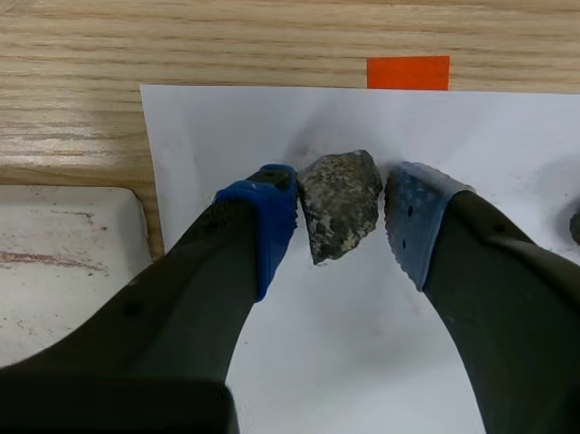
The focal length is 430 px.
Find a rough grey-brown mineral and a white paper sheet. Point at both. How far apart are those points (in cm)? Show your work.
Rough grey-brown mineral: at (339, 187), depth ≈ 12.3 cm
White paper sheet: at (343, 350), depth ≈ 15.0 cm
Gap across the image ≈ 5.9 cm
Depth gap = 15.0 - 12.3 = 2.7 cm
Distance = √(gap across the image² + depth gap²) = √(5.9² + 2.7²) = 6.5 cm
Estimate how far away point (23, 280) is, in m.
0.127
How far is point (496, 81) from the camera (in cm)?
10.6
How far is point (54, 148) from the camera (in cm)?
12.1
